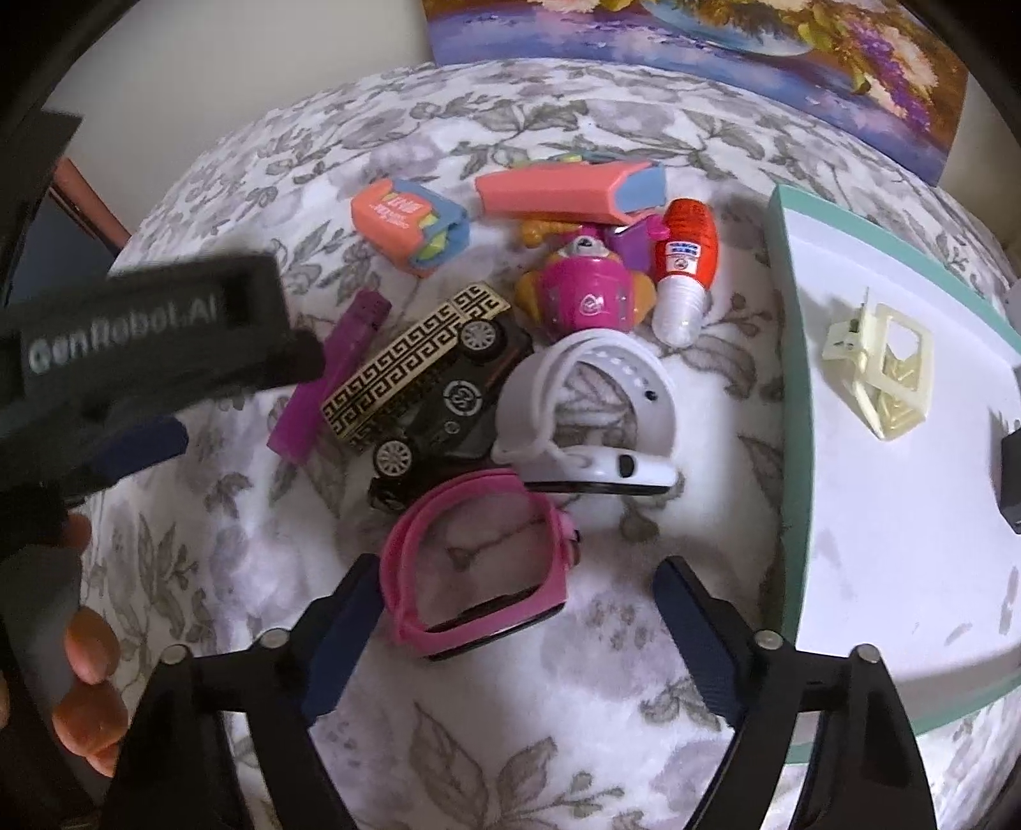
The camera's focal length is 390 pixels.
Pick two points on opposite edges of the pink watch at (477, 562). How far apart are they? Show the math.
True size ≈ 4.8 cm
Edges: (445, 482), (506, 635)
Size in pixels = √((506 − 445)² + (635 − 482)²) = 165 px
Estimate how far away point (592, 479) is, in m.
0.098
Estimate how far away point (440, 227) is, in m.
0.149
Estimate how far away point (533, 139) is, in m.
0.191
